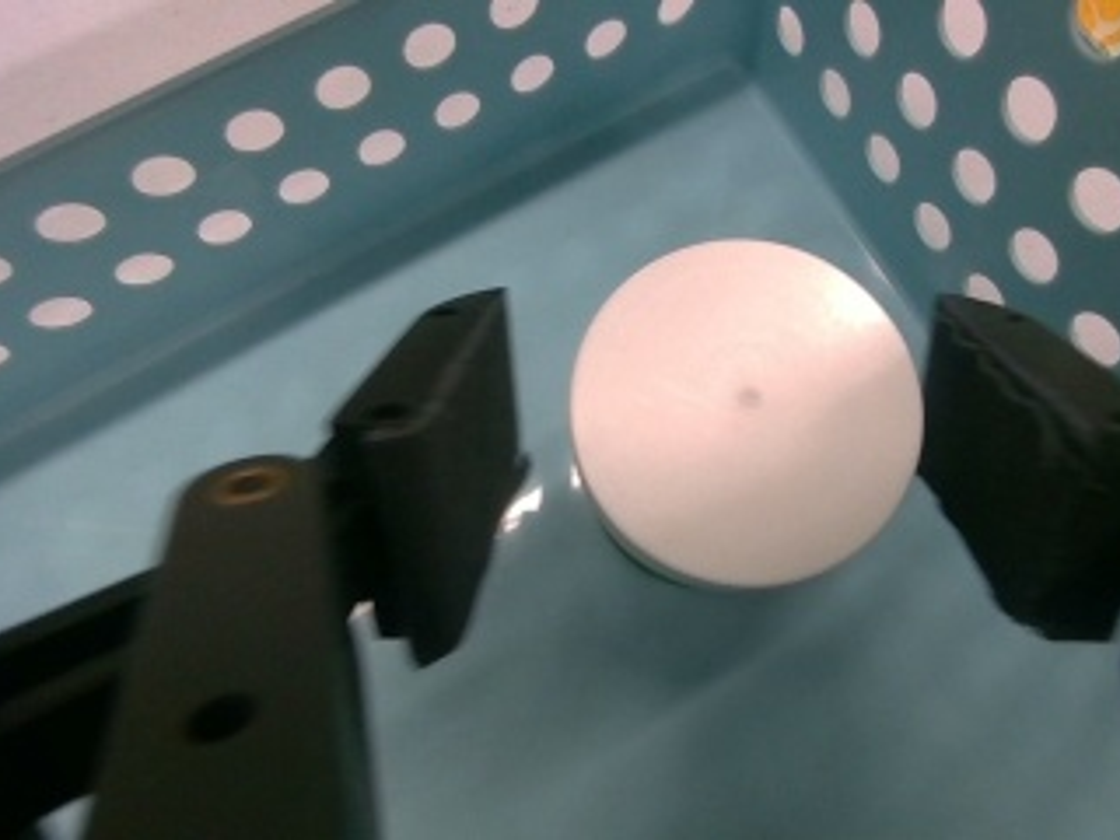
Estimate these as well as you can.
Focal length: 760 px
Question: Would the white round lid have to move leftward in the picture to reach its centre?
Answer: yes

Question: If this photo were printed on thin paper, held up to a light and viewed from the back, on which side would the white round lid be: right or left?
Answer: left

